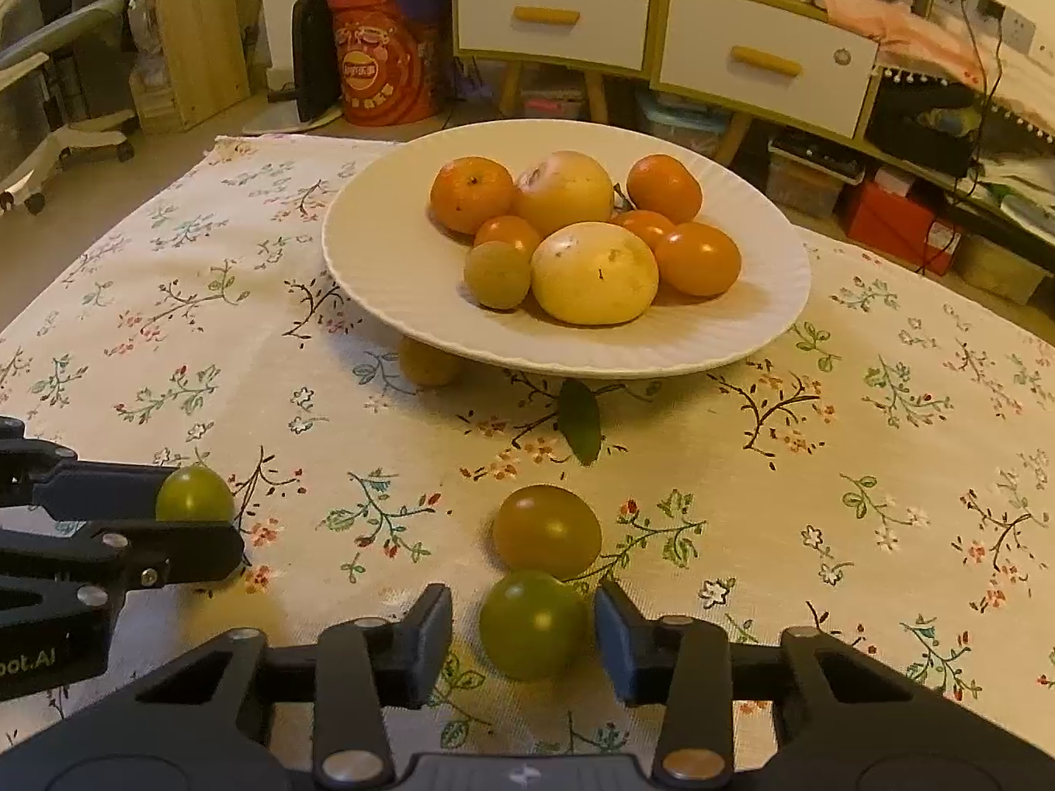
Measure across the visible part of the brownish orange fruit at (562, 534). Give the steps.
Physical span ≈ 3.2 cm
Edges: (493, 520), (602, 542)
Apparent span = √((602 - 493)² + (542 - 520)²) = 111 px
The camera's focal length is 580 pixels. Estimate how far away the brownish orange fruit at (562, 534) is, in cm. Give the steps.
Distance from the camera = focal length · physical span / apparent span = 580 · 3.2 / 111 = 16.7 cm
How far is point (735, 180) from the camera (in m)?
0.258
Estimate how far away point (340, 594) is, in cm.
16.8
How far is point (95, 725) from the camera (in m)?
0.052
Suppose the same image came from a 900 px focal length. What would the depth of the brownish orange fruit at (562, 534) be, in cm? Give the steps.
Distance from the camera = focal length · physical span / apparent span = 900 · 3.2 / 111 = 25.9 cm
